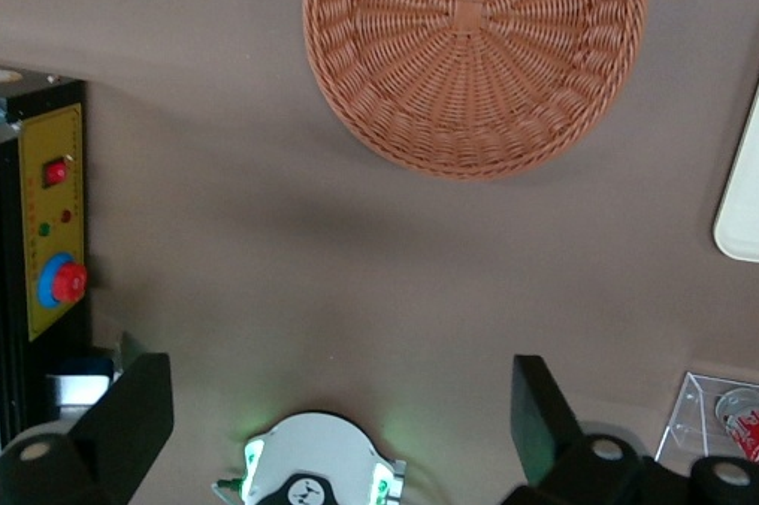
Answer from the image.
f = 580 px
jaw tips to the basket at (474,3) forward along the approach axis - 403 mm.
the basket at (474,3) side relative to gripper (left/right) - Right.
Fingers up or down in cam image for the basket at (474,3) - Up.
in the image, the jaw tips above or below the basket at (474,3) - Below.
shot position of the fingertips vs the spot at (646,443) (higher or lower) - Higher.
